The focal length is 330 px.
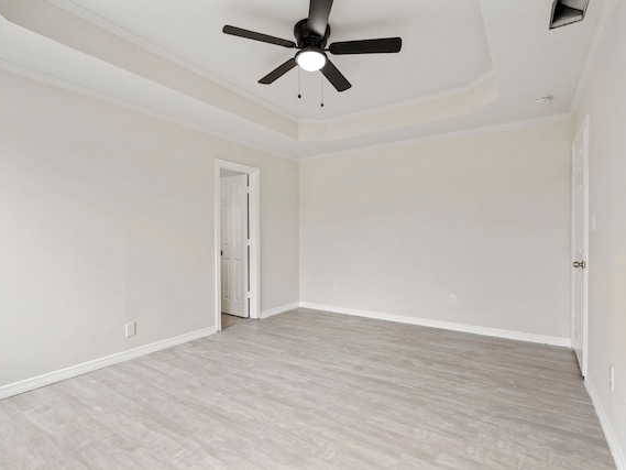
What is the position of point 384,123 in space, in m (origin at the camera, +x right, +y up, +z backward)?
(0.89, 1.39, -4.08)

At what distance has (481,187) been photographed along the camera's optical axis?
4027 millimetres

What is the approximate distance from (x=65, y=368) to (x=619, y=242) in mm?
4007

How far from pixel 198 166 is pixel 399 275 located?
9.83ft

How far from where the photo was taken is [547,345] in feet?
11.8

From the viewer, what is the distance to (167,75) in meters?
2.81

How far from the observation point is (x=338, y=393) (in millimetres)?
2530

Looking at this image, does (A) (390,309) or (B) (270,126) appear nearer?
(B) (270,126)

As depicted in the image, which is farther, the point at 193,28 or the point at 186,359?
the point at 186,359

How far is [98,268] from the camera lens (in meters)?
2.94

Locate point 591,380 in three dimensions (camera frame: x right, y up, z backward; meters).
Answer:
(2.07, -1.08, -2.46)

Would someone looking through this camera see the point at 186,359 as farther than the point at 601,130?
Yes

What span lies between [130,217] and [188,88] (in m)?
1.36

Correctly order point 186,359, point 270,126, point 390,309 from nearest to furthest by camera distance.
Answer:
1. point 186,359
2. point 270,126
3. point 390,309

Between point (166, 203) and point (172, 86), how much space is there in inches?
47.8

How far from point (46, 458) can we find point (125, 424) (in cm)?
41

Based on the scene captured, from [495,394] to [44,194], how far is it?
3891mm

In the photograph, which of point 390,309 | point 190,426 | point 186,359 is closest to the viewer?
point 190,426

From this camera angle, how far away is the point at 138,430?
2.04 meters

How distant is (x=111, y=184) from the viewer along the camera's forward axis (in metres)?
3.02

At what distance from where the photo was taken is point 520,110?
11.3 ft

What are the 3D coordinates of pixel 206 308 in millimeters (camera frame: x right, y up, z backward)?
(-1303, -898, -3945)

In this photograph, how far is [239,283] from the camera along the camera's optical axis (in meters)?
4.81
